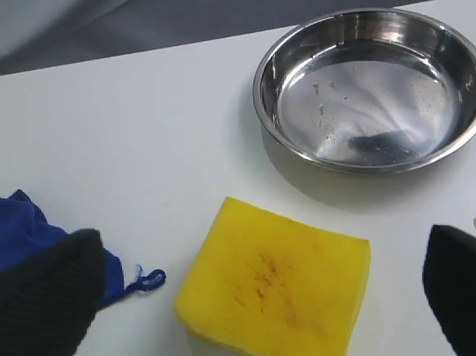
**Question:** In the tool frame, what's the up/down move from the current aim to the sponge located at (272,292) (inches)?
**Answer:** down 4.5

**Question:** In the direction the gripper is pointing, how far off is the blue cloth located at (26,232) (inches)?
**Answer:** 9.3

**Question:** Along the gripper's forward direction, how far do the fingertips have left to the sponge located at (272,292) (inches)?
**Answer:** 5.3

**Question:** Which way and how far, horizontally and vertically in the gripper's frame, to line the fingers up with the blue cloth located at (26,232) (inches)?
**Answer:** left 8.8, down 4.9

